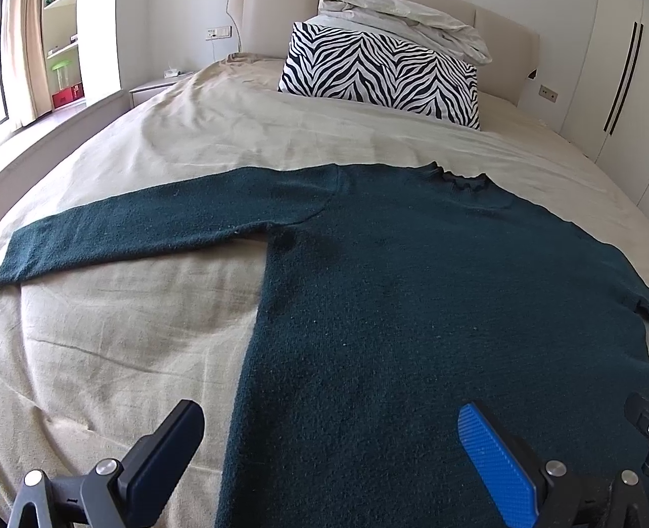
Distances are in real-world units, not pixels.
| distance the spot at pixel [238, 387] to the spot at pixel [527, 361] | 0.223 m |
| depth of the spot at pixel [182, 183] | 0.339 m |
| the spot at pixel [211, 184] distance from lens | 0.341 m |
